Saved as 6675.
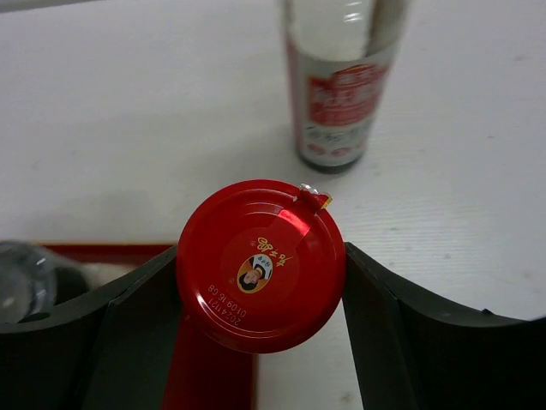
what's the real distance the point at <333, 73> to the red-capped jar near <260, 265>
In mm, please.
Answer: 109 millimeters.
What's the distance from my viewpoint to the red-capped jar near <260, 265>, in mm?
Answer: 118 millimeters.
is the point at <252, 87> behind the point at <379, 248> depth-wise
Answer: Yep.
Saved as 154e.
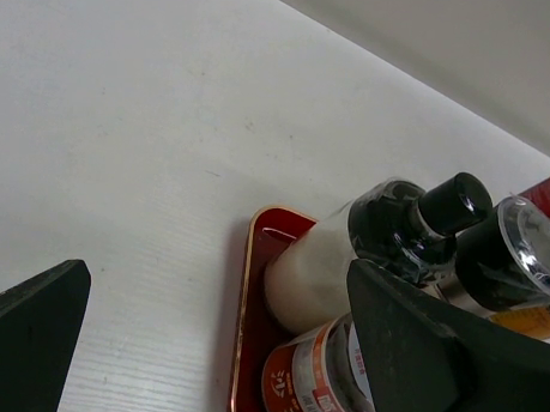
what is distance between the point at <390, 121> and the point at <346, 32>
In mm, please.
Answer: 135 millimeters.
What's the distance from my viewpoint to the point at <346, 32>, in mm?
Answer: 576 millimeters.
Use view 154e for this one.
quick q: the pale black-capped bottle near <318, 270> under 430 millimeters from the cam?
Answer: Yep.
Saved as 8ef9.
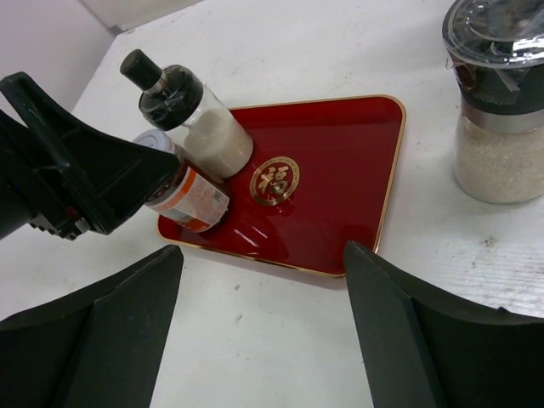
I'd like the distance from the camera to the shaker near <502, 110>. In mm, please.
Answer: 158 millimeters.
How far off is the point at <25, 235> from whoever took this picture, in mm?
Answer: 536 millimeters.
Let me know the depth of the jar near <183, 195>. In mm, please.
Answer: 285 millimeters.
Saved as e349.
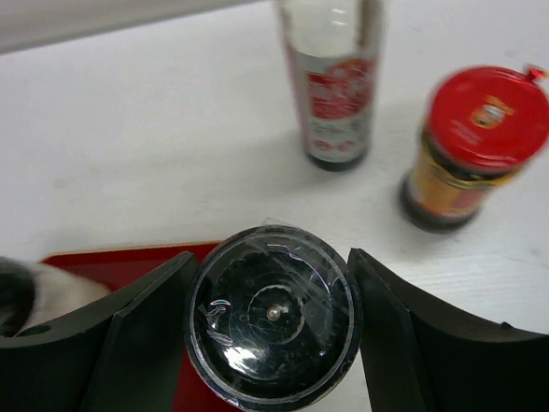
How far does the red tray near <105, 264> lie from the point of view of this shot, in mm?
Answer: 354 millimeters.
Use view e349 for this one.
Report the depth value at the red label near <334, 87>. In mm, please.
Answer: 236 millimeters.
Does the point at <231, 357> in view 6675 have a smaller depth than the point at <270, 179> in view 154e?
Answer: Yep.
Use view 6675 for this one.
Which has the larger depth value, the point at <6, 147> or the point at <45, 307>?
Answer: The point at <6, 147>.
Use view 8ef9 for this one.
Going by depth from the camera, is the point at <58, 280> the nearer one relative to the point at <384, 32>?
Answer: Nope.
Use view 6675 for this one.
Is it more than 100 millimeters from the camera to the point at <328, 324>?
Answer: Yep.
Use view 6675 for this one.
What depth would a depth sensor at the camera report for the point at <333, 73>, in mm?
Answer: 171 millimeters.
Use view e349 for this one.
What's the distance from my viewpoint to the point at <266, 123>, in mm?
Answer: 384 millimeters.
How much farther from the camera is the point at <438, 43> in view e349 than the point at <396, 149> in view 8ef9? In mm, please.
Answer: 124 millimeters.
